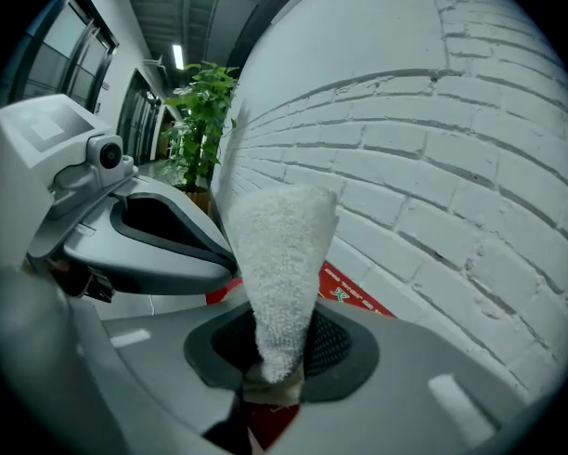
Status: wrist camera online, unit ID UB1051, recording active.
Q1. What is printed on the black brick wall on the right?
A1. The brick wall is white, not black.

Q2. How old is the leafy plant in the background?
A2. The photo can't show its age.

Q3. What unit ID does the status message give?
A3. The unit ID is UB1051.

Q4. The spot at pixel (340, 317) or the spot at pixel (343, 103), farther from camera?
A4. The spot at pixel (343, 103)

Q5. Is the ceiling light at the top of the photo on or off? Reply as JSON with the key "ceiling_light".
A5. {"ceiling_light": "on"}

